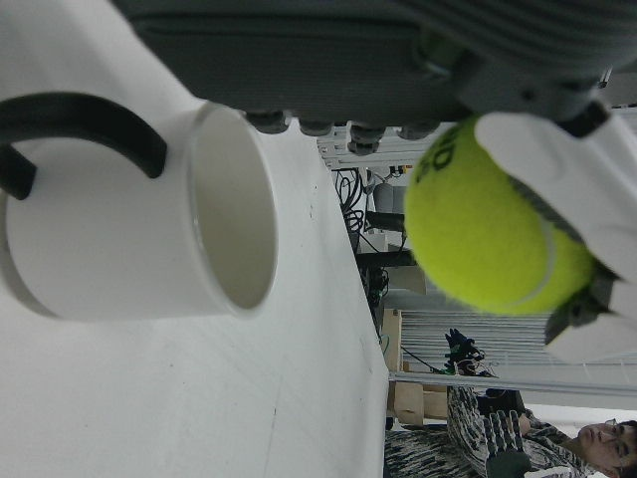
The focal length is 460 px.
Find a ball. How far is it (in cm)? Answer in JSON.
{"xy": [485, 246], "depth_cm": 12.2}
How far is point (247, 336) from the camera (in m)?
0.44
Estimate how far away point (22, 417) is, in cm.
19.7
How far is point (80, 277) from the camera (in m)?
0.17
